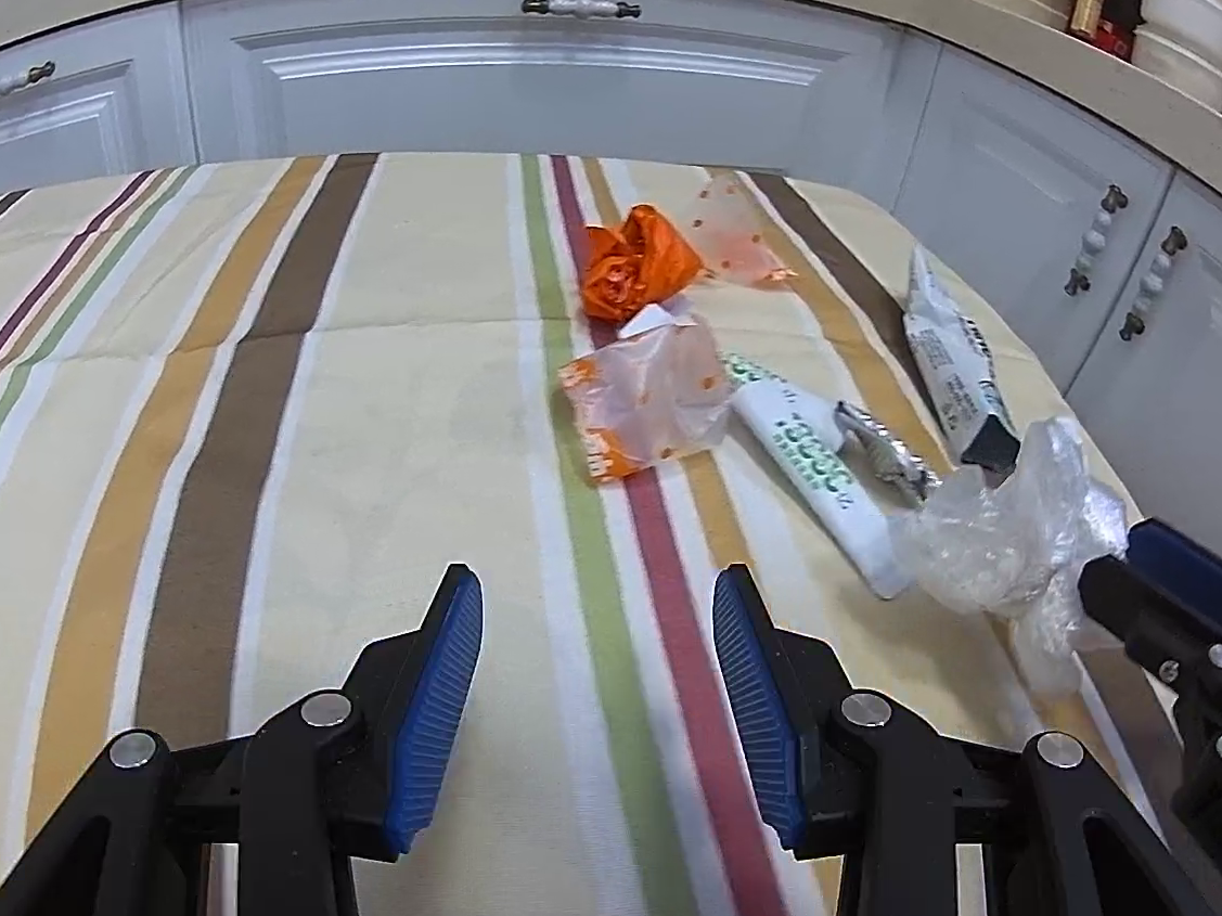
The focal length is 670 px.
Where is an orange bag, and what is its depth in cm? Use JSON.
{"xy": [642, 263], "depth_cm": 26.9}
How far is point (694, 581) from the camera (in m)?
0.188
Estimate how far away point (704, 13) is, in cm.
59.9
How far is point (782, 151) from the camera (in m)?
0.745
